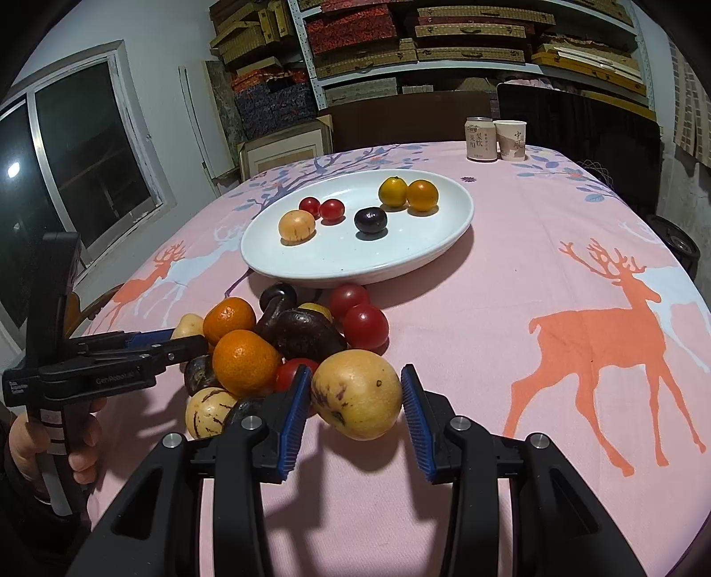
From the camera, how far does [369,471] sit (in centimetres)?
12.3

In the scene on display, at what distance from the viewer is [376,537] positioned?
94mm

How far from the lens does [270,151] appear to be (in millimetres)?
1373

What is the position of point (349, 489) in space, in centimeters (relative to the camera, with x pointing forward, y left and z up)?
(11.7, 0.4, -9.6)

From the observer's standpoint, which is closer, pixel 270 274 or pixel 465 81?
pixel 270 274

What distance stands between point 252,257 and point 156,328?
0.487 feet

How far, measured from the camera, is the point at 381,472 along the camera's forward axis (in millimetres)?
121

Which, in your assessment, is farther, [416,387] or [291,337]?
[291,337]

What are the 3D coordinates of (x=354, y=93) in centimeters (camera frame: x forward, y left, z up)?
(113.5, 1.3, 110.1)

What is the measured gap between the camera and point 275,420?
0.079 meters

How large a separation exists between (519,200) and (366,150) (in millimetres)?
471

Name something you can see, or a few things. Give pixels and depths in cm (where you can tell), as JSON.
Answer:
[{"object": "white plate", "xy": [400, 257]}, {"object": "speckled yellow melon", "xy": [356, 393], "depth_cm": 10.6}]

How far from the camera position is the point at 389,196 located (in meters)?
0.306

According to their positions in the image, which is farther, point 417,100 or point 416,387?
point 417,100

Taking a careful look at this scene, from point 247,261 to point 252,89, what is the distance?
174.5 centimetres

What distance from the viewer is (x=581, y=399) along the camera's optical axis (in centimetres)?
11.5

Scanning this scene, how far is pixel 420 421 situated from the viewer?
79 millimetres

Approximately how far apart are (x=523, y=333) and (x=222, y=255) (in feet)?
1.205
